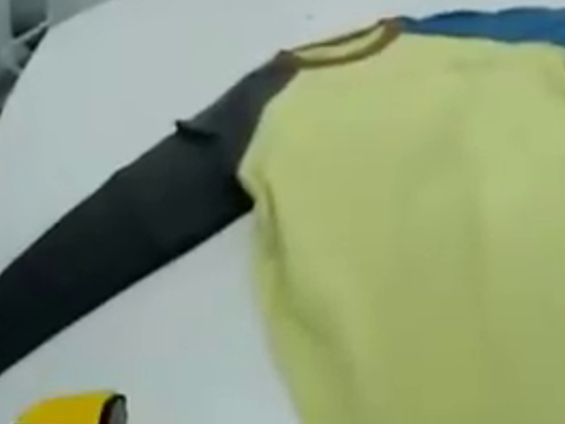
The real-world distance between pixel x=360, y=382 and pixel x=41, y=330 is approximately 224 mm.
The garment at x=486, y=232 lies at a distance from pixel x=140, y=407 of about 224 mm.
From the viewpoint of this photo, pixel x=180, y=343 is 253 mm away.
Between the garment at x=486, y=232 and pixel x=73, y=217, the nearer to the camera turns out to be the garment at x=486, y=232.
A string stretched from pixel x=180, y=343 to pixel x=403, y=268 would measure 135 mm.
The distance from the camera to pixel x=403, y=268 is 246 mm.
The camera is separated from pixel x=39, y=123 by 537 mm.
